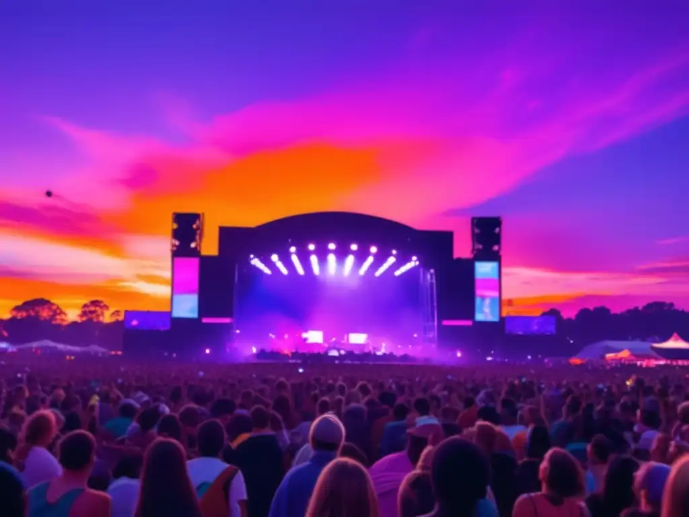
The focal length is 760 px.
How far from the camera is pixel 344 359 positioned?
44500 mm

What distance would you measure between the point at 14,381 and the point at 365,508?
1442cm

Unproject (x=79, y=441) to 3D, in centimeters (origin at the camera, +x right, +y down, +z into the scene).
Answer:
(-149, 103, 430)

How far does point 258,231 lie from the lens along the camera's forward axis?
1866 inches

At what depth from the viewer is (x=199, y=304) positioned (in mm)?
48094

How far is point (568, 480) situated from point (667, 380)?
1470 cm

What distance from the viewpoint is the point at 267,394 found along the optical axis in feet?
39.2

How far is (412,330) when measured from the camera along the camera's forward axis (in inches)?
2039

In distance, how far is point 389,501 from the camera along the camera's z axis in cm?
493

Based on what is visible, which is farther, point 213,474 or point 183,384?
point 183,384

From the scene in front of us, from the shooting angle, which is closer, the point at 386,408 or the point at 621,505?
the point at 621,505

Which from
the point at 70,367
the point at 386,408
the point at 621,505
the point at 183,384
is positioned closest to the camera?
the point at 621,505

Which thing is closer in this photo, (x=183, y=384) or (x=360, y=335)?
(x=183, y=384)

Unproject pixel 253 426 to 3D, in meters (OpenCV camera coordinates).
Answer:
(-0.76, 1.39, 6.33)

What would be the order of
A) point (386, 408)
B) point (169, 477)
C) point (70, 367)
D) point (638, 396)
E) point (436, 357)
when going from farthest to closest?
point (436, 357), point (70, 367), point (638, 396), point (386, 408), point (169, 477)

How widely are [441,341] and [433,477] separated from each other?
152 ft

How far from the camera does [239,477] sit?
4.65 metres

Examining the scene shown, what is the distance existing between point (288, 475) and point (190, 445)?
2.71 m

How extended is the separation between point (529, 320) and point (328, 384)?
127ft

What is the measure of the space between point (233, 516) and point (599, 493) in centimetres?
218

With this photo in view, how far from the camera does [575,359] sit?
52094mm

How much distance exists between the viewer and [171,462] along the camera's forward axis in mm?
3756

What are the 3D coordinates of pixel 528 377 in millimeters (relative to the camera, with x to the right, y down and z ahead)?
(5031, 3265, 20859)
